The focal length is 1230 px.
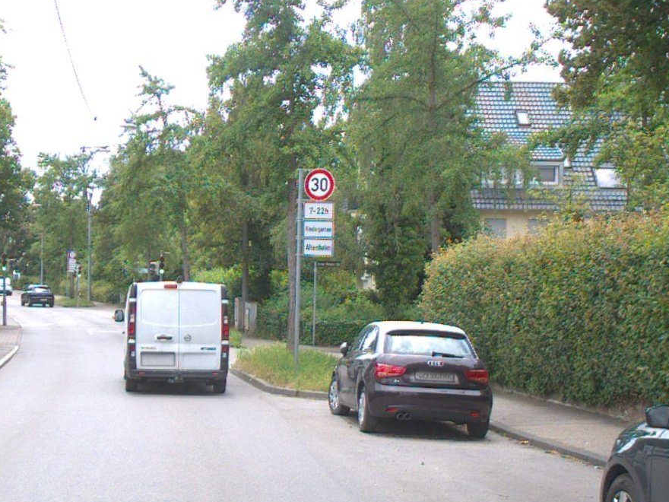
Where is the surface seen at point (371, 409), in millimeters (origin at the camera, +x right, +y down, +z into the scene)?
(467, 1951, 15884)

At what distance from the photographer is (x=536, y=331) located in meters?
20.3

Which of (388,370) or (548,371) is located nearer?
(388,370)

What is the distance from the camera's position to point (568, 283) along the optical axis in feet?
62.6

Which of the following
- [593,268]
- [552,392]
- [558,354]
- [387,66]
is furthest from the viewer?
[387,66]

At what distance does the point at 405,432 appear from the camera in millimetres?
16166

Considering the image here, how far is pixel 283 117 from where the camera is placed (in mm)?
28862

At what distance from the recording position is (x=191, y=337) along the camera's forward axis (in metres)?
21.1

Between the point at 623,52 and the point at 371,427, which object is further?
the point at 371,427

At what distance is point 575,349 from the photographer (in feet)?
61.7

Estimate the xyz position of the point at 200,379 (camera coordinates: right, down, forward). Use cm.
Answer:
(-235, 215, 2139)

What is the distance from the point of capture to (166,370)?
68.7ft

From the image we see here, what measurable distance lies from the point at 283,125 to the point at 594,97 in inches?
751

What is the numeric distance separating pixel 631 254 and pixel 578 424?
230 centimetres

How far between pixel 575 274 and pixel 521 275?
2615 mm

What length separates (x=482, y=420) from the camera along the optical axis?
52.7 ft

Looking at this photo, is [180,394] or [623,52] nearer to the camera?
[623,52]

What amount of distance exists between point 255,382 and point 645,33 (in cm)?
1581

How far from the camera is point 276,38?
94.8ft

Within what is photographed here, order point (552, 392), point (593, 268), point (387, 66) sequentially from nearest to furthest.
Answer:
point (593, 268)
point (552, 392)
point (387, 66)

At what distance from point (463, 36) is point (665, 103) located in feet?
77.7

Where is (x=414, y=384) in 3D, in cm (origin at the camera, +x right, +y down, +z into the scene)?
(101, 162, 1571)

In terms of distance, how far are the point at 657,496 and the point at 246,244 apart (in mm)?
47284
